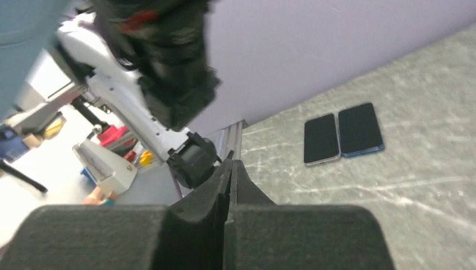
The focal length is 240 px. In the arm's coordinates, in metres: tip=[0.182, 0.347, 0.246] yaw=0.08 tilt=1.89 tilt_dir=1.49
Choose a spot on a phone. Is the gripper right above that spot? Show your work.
Phone: at (321, 138)
Going straight down, the gripper lands: below the picture
Gap right in the picture ≈ 0.074 m
Gap up in the picture ≈ 0.313 m
Picture right, in the arm's axes = (cos(yaw), sin(yaw)) = (cos(0.08), sin(0.08)) = (0.997, 0.080)
Picture up, in the arm's axes = (-sin(yaw), cos(yaw)) = (-0.080, 0.997)
Move = gap right · picture right + gap up · picture up = 0.074 · (0.997, 0.080) + 0.313 · (-0.080, 0.997) = (0.049, 0.318) m
Goal = tip + move = (0.182, 0.347) + (0.049, 0.318) = (0.231, 0.665) m
Distance to move = √(0.049² + 0.318²) = 0.322 m
Lined up (within 0.02 m)? 0.322 ≥ 0.02, so no
